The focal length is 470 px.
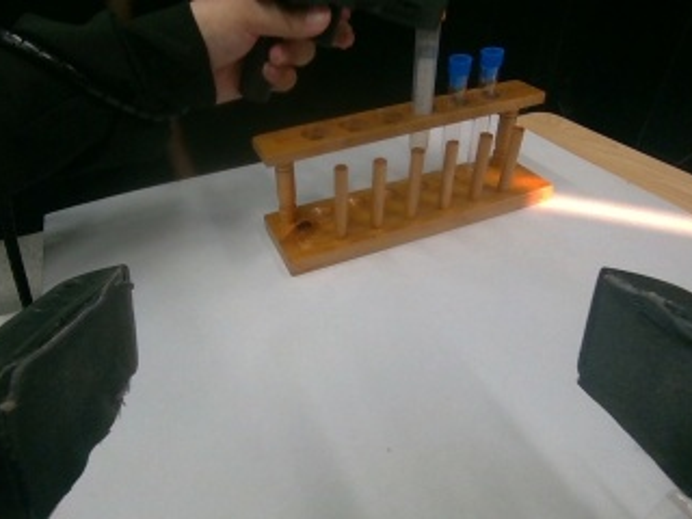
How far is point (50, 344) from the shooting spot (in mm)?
62

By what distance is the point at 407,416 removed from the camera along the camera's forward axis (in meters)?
0.259

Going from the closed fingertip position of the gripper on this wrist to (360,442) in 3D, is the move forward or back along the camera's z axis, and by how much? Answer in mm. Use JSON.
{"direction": "forward", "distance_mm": 134}

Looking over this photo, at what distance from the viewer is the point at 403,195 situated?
15.93 inches

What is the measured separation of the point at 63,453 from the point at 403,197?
1.174 ft

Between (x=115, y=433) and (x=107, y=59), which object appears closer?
(x=115, y=433)

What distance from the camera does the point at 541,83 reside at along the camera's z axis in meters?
1.450

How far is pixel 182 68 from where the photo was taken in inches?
12.55

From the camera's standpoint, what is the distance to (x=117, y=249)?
378 millimetres

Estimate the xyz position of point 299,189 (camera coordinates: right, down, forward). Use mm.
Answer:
(-45, -67, 446)

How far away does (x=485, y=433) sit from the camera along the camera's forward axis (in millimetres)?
251

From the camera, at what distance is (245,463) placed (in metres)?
0.237

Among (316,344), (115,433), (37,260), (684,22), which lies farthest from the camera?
(37,260)

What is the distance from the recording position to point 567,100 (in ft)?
4.779

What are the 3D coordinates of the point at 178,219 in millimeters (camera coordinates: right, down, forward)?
(-150, -36, 410)

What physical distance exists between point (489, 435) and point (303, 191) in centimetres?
27.2

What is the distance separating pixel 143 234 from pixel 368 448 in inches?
10.53

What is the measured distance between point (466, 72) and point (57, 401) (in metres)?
0.359

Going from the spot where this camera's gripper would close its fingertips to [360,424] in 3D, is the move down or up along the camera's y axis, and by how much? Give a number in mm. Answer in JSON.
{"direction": "down", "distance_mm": 83}

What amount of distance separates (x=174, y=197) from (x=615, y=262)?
375 millimetres

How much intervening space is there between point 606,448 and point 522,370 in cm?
5.5

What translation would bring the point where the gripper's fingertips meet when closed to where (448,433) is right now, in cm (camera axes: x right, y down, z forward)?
(5.4, 8.5, 13.8)

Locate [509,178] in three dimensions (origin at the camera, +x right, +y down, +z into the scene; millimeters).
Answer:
(134, -67, 399)

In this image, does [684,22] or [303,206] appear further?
[684,22]

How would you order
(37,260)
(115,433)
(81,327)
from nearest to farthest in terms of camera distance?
1. (81,327)
2. (115,433)
3. (37,260)

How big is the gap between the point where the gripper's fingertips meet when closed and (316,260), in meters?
0.238

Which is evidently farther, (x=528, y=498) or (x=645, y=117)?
(x=645, y=117)
